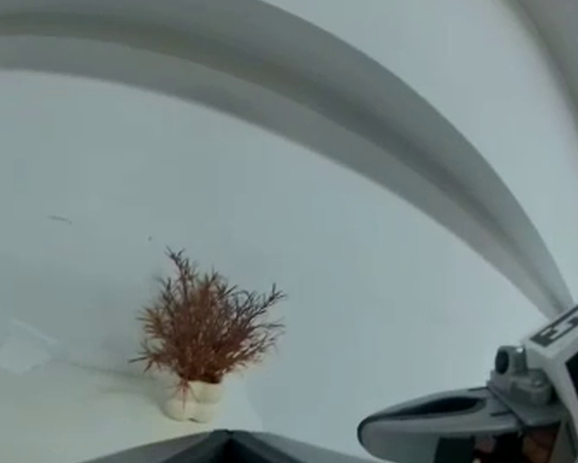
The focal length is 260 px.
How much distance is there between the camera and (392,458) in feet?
0.415

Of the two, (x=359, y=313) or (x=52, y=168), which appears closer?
(x=52, y=168)

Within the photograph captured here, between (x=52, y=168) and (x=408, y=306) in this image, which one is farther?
(x=408, y=306)

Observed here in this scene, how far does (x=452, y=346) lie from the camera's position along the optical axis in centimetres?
82.9

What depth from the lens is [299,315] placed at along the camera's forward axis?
55.8 centimetres

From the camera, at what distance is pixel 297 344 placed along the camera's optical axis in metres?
0.553

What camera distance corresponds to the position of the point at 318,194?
598mm

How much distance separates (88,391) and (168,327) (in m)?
0.188

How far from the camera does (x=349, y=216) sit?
631mm

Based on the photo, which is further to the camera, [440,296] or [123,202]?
[440,296]

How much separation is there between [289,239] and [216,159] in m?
0.216

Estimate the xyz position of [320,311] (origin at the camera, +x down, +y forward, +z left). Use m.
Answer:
(0.180, 0.582, -0.075)

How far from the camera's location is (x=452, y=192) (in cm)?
82.7

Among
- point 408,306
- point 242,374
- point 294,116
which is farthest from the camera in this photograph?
point 408,306

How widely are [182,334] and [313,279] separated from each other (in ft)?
1.044

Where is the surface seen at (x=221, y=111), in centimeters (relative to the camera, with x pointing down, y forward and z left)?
(-24.7, 51.7, 12.6)

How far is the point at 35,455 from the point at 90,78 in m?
0.630

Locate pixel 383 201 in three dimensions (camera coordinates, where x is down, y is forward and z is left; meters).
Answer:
(-0.081, 0.683, -0.241)

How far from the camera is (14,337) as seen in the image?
0.297 m

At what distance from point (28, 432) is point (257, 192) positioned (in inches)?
21.81

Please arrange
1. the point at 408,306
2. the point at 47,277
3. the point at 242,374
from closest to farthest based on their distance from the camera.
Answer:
the point at 47,277 < the point at 242,374 < the point at 408,306

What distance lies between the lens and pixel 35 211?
1.140 ft

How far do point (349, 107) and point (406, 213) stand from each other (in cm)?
30.5
